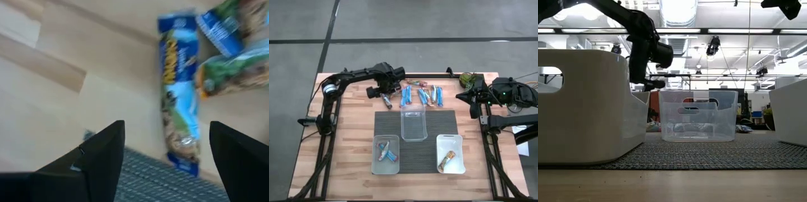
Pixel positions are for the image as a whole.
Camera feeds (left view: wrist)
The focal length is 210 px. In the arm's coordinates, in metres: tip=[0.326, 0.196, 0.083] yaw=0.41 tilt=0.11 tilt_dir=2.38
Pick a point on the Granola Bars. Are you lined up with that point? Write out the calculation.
Granola Bars: at (180, 98)
Where the gripper would land: (164, 101)
Gap right in the picture ≈ 0.012 m
Gap up in the picture ≈ 0.002 m
Picture right, in the arm's axes = (cos(yaw), sin(yaw)) = (cos(0.41), sin(0.41)) = (0.917, 0.399)
Picture up, in the arm's axes = (-sin(yaw), cos(yaw)) = (-0.399, 0.917)
Move = gap right × picture right + gap up × picture up = 0.012 × (0.917, 0.399) + 0.002 × (-0.399, 0.917) = (0.010, 0.007) m
Target = tip + move = (0.326, 0.196) + (0.010, 0.007) = (0.336, 0.203) m
Length of the move = √(0.010² + 0.007²) = 0.012 m
Lined up (within 0.02 m)? 0.012 < 0.02, so yes
